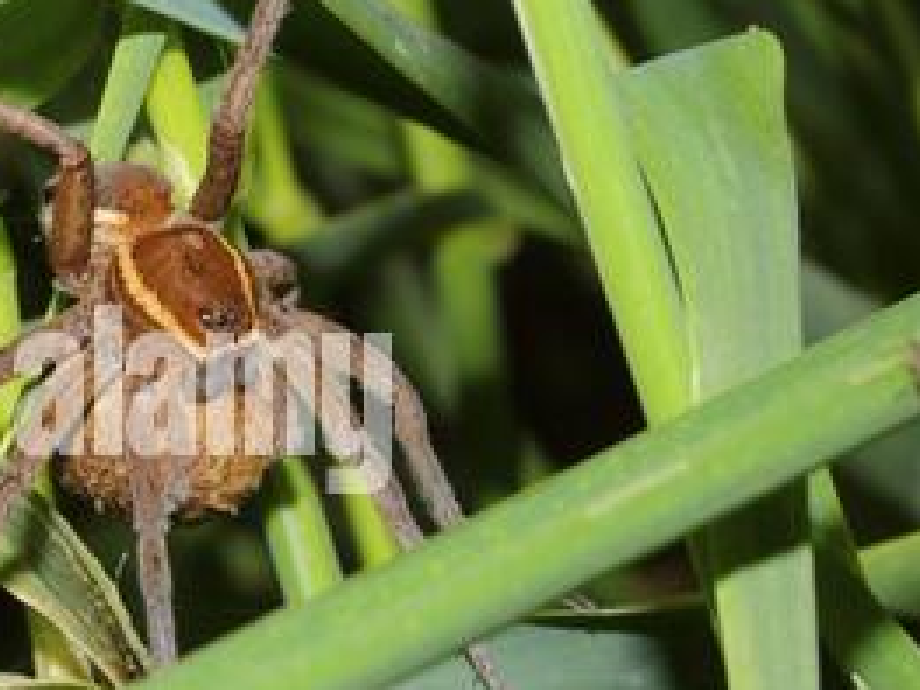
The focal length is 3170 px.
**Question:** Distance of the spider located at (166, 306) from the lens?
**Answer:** 19.1 centimeters or so.

